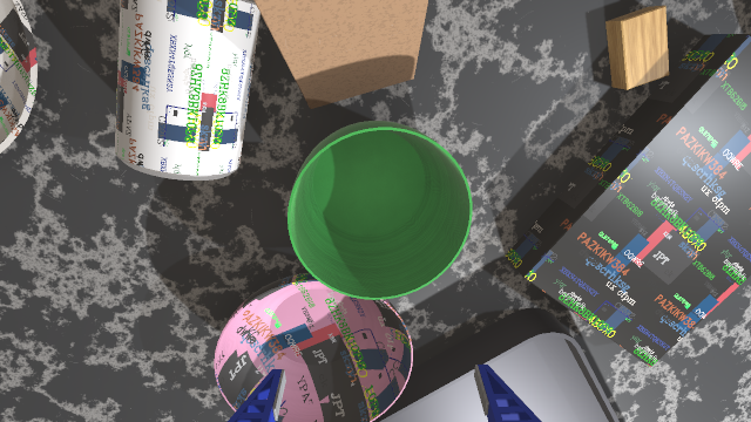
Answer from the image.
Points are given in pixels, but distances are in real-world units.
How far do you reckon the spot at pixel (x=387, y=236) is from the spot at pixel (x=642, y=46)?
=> 231 mm
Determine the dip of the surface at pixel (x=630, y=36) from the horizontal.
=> 1 deg
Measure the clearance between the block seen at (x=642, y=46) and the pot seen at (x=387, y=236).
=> 149 mm
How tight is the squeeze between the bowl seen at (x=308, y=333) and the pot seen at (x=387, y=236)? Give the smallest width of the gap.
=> 5 mm
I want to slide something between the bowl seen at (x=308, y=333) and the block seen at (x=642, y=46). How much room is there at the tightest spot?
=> 237 mm
